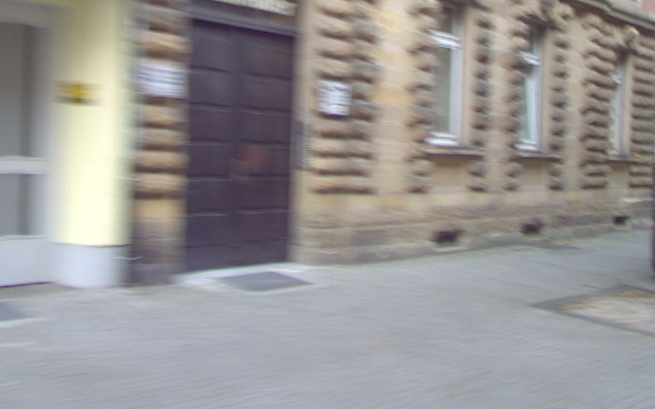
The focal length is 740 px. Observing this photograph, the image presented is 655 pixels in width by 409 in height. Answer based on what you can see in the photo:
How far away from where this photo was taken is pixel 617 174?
15268mm

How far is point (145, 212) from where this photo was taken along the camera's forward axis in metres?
7.13

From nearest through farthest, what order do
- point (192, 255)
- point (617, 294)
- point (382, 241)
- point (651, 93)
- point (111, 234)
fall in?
point (111, 234), point (192, 255), point (617, 294), point (382, 241), point (651, 93)

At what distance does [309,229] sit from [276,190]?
0.61m

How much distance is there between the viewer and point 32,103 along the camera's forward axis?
666 centimetres

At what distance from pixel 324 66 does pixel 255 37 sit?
928mm

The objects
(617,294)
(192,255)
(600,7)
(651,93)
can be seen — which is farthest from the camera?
(651,93)

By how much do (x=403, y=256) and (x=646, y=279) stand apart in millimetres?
2883

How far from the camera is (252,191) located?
8.51 m

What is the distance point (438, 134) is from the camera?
35.7 feet

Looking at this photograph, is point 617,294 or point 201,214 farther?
point 617,294

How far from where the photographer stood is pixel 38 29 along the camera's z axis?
21.8ft

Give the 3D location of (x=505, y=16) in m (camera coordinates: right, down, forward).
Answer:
(2.70, -2.78, 11.61)

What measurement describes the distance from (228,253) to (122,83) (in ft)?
7.65

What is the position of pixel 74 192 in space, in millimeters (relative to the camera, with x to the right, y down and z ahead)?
(-2400, -108, 6847)

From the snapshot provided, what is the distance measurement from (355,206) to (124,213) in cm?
318

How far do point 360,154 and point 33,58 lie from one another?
4.11 metres

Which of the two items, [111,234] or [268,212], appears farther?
[268,212]

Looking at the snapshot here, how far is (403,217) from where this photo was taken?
988 centimetres

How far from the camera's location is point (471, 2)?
11.0 m

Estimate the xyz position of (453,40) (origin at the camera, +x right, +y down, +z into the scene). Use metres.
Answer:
(1.80, -2.30, 10.96)

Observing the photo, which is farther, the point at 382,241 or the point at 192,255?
the point at 382,241

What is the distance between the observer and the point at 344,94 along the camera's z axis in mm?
9051
